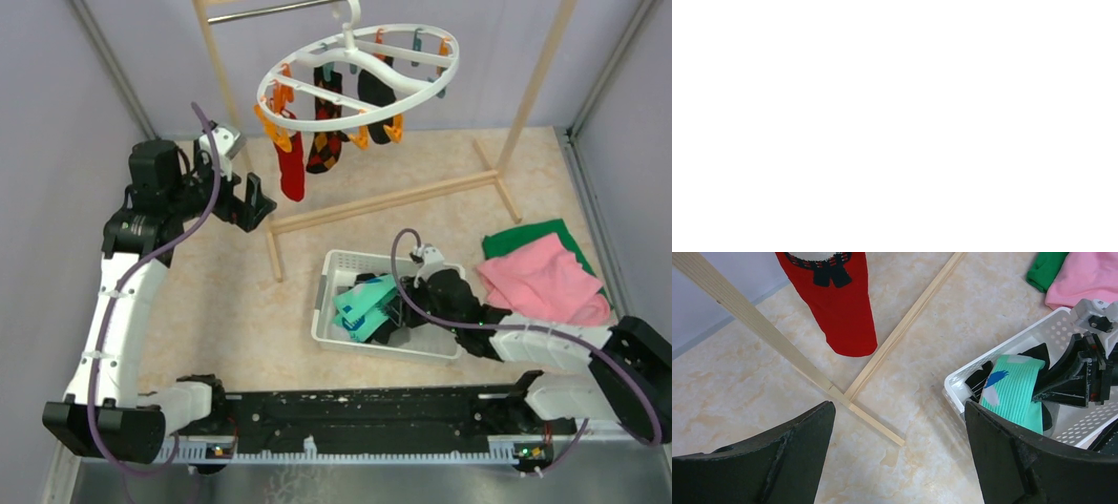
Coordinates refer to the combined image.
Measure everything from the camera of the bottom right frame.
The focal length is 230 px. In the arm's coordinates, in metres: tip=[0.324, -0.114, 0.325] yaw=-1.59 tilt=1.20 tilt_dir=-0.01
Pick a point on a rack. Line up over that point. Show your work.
Rack: at (752, 325)
Going straight down, the gripper lands at: (902, 439)
Gap right in the image: about -0.093 m
Gap up in the image: about 0.048 m
Image right, in the arm's axes = (cos(yaw), sin(yaw)) = (cos(-1.59), sin(-1.59)) = (-0.019, -1.000)
Image up, in the arm's axes = (-sin(yaw), cos(yaw)) = (1.000, -0.019)
Move = gap right * image right + gap up * image up = -0.093 * (-0.019, -1.000) + 0.048 * (1.000, -0.019) = (0.050, 0.092) m
Target = tip + move = (0.324, -0.114) + (0.050, 0.092) = (0.374, -0.022) m
Length of the move = sqrt(0.050^2 + 0.092^2) = 0.105 m
Lined up before the move (within 0.02 m)? 0.105 >= 0.02, so no
